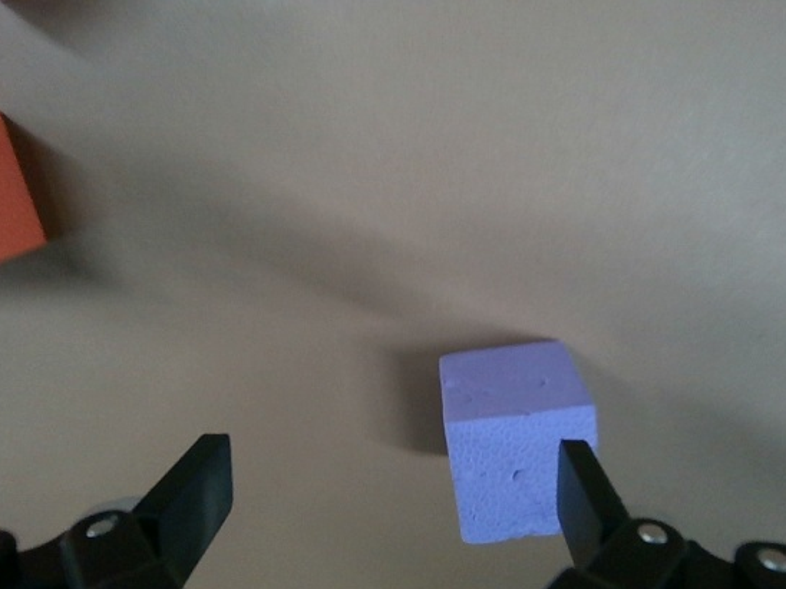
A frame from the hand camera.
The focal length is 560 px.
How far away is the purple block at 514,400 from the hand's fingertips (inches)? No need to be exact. 3
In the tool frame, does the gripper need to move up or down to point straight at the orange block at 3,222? up
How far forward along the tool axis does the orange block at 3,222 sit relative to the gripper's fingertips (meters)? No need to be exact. 0.07
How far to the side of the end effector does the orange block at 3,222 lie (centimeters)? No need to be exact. 17 to the left
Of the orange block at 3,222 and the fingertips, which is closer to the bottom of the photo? the fingertips
